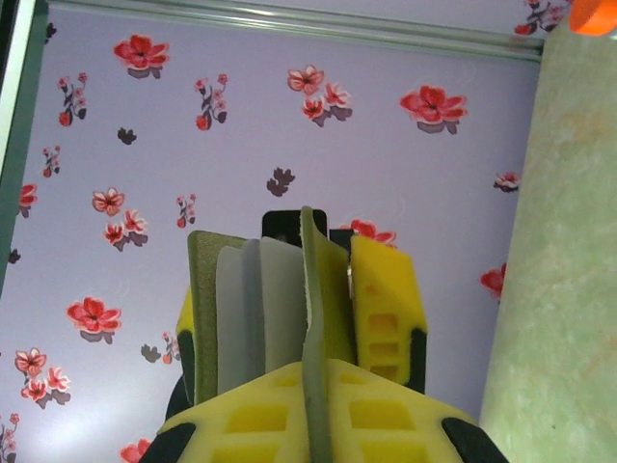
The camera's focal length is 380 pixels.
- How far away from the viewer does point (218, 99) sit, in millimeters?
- The camera is 728 mm from point (218, 99).
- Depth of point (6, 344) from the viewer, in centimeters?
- I'd say 75.9 cm.
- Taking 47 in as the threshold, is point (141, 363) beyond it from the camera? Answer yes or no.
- No
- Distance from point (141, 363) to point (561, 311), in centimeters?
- I get 70.5 cm.
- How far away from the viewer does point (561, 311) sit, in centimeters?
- About 40.9 cm from the camera.
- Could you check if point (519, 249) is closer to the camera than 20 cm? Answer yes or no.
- No
